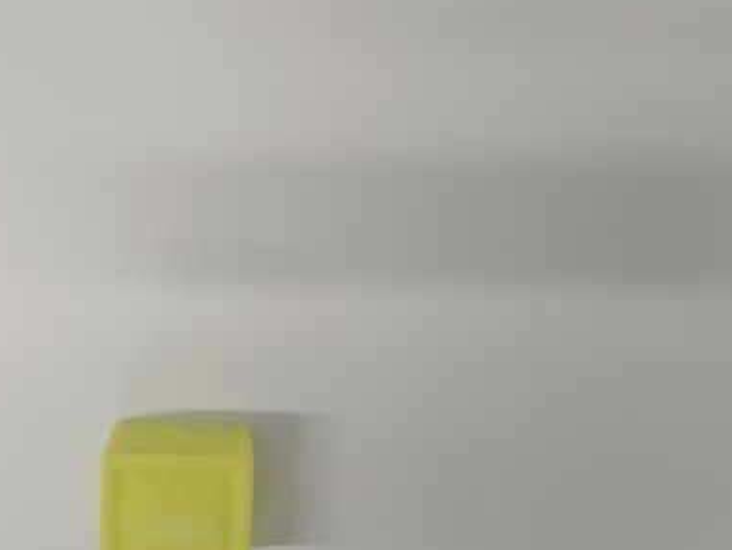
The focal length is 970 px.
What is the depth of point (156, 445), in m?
0.353
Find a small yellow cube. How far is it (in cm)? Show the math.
Location: (177, 479)
Endpoints: (102, 510), (250, 514)
Size in pixels = √((250 − 102)² + (514 − 510)²) = 148 px
Real size ≈ 5.2 cm
Distance = focal length × real size ÷ size in pixels = 970 × 5.2 ÷ 148 = 34.1 cm
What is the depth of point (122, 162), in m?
0.364
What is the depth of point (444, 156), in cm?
36.2
